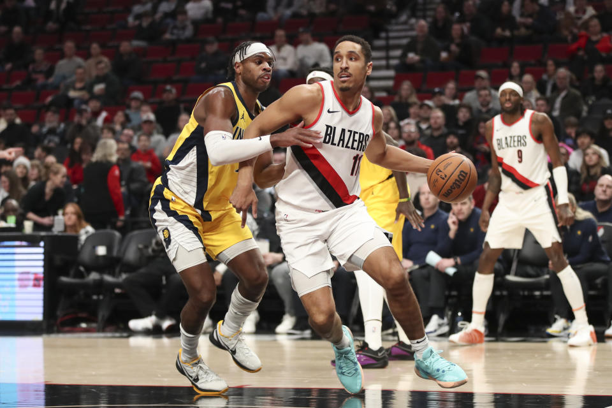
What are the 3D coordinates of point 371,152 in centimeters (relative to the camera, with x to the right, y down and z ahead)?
(38, -30, 470)

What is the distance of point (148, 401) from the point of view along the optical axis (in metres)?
4.42

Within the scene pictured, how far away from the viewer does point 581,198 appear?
9.49m

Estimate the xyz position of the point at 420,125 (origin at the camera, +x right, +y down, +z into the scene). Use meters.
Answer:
(1.58, -1.08, 11.28)

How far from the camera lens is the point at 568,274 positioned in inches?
285

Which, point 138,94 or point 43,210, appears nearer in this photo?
point 43,210

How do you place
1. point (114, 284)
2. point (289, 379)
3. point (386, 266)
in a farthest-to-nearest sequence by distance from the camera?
1. point (114, 284)
2. point (289, 379)
3. point (386, 266)

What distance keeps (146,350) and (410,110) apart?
564cm

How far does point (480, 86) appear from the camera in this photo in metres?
11.4

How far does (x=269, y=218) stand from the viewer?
9.33m

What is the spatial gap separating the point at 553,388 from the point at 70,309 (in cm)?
667

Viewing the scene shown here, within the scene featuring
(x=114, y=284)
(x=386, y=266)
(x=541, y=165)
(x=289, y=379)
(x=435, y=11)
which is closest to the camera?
(x=386, y=266)

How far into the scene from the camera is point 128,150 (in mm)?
11508

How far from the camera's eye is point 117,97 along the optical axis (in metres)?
15.4

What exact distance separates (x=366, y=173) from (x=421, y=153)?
1104mm

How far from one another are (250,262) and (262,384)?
31.6 inches

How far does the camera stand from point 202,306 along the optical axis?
476 cm

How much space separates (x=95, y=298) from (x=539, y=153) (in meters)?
5.86

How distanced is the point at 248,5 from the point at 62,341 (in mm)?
10503

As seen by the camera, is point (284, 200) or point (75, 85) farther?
point (75, 85)

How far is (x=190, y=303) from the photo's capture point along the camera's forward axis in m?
4.80

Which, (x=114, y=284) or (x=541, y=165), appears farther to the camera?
(x=114, y=284)

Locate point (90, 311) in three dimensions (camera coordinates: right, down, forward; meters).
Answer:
(-2.73, 1.36, 10.34)
